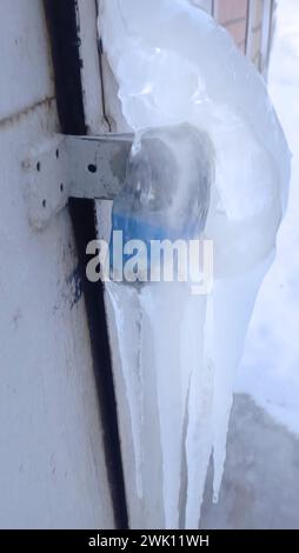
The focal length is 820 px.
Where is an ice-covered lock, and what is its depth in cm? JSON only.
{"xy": [165, 187], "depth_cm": 47.8}
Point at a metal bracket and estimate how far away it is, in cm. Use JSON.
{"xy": [73, 172], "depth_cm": 48.9}
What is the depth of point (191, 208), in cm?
49.0
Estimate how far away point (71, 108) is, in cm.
48.6
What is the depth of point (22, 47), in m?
0.437
